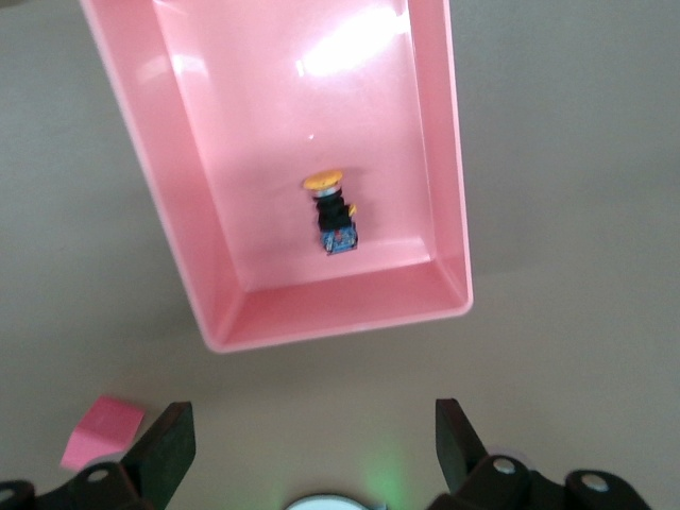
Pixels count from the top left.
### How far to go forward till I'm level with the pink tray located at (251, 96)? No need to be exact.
10 inches

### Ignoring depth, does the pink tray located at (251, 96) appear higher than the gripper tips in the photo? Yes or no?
yes

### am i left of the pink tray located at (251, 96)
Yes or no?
no

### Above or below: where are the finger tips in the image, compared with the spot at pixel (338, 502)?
above

